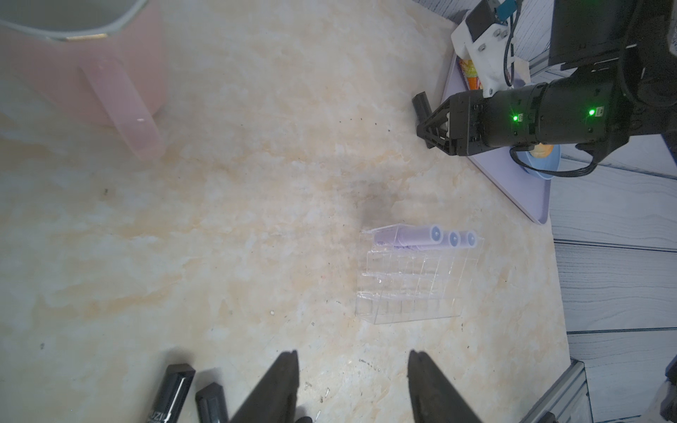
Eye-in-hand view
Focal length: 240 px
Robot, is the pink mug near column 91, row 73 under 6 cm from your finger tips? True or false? False.
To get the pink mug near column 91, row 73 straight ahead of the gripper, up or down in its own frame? Up.
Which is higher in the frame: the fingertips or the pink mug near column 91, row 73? The pink mug near column 91, row 73.
